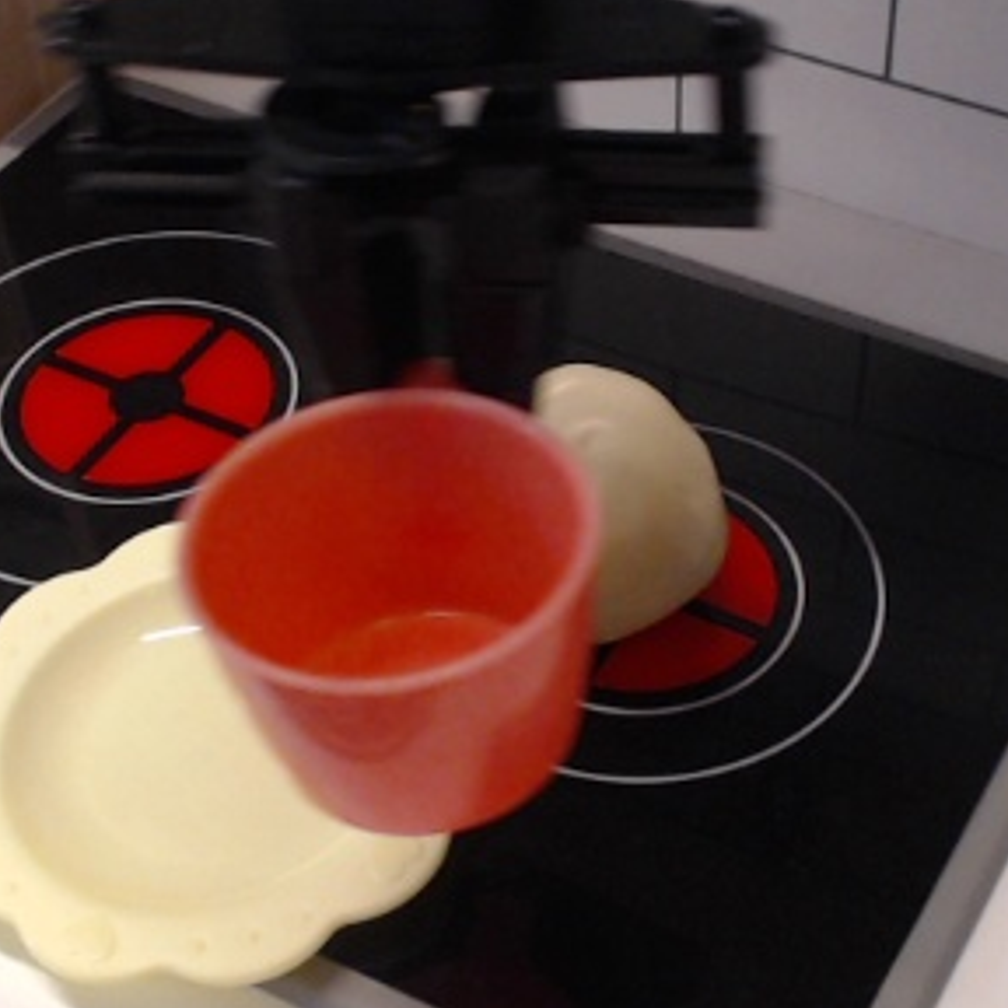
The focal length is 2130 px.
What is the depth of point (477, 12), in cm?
28.6
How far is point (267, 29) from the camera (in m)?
0.30
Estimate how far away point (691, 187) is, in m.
0.30
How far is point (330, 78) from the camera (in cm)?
29.3
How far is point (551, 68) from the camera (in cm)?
29.0
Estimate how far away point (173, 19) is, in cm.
30.5
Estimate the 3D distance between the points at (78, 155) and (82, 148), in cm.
0.1
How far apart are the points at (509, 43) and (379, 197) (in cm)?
3.3
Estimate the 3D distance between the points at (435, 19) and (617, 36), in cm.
2.6
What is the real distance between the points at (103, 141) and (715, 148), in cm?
9.1
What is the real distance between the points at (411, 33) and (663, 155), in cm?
4.1
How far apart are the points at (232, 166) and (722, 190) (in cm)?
7.2
